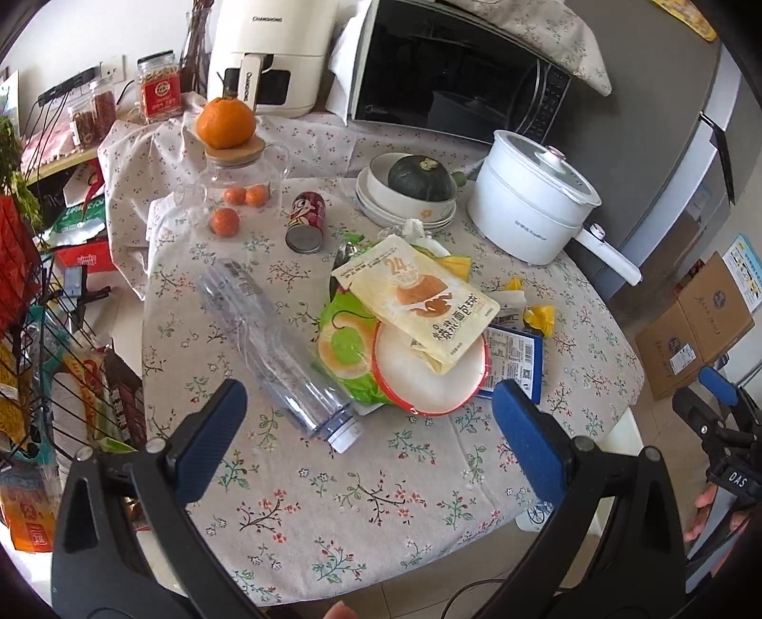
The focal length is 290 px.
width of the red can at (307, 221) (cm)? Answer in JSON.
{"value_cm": 4.6}
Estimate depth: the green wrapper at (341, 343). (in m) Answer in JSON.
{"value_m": 0.288}
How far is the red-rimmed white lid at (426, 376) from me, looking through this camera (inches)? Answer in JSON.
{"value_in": 10.3}
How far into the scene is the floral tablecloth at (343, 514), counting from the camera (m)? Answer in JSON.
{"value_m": 0.212}
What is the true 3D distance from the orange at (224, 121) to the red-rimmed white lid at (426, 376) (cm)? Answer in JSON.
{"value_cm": 36.8}
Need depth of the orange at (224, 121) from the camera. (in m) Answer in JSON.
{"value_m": 0.276}
